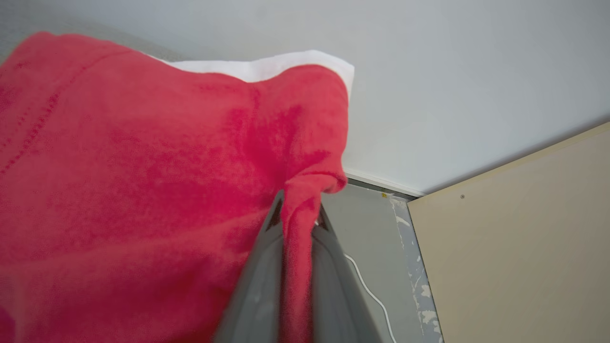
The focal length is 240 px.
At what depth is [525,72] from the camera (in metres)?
0.427

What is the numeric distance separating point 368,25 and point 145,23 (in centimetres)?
31.8

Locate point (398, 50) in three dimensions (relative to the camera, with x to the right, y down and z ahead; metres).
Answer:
(0.156, -0.232, 0.385)

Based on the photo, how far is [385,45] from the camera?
1.229 ft

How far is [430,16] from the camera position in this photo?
0.343m

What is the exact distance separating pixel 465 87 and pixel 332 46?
296 mm

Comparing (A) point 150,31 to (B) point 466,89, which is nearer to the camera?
(A) point 150,31

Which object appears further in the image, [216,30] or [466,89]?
[466,89]

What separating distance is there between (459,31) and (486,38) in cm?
5.4

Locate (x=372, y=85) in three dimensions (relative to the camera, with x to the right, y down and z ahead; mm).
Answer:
(131, -201, 449)

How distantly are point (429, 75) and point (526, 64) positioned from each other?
0.178 m

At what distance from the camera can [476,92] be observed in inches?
18.62

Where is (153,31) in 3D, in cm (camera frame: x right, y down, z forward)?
(-21.6, -22.7, 32.6)

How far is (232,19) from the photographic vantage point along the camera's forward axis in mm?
322

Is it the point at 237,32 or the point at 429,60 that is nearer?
the point at 237,32

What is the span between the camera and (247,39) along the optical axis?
0.347 meters

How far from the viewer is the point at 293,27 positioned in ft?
1.106

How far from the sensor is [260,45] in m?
0.356

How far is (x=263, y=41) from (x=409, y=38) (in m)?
0.231

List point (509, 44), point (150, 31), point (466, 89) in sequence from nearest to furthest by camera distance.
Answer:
1. point (150, 31)
2. point (509, 44)
3. point (466, 89)

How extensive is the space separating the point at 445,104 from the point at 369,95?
17.6 centimetres

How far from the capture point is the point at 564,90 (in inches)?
18.02

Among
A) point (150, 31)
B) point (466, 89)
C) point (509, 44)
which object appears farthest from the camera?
point (466, 89)
